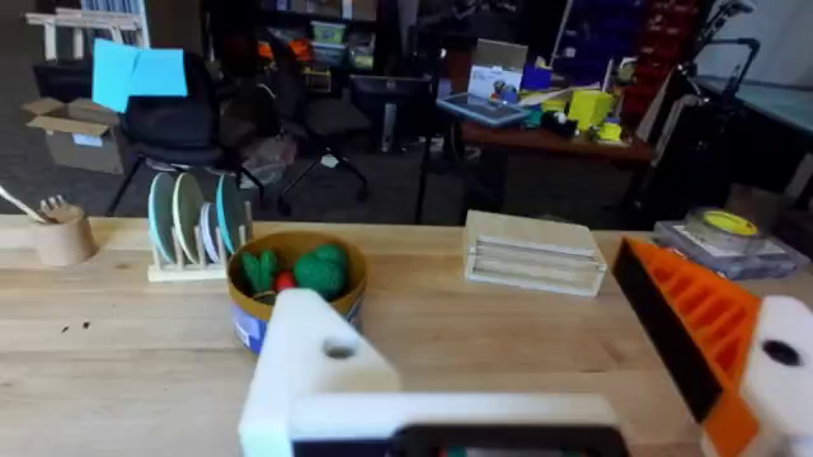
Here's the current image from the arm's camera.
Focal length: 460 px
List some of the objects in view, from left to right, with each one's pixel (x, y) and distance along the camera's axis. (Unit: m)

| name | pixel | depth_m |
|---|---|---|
| wooden utensil cup | [69, 241] | 0.575 |
| cardboard box | [81, 133] | 2.598 |
| black office chair | [191, 130] | 1.949 |
| round cardboard bowl | [252, 316] | 0.422 |
| green toy cactus | [259, 273] | 0.471 |
| red ball | [283, 279] | 0.486 |
| black office chair | [322, 125] | 2.474 |
| green yarn ball | [327, 251] | 0.491 |
| green yarn ball | [328, 278] | 0.472 |
| wooden box | [499, 249] | 0.650 |
| yellow tape roll | [733, 224] | 0.753 |
| clear plastic case | [775, 259] | 0.718 |

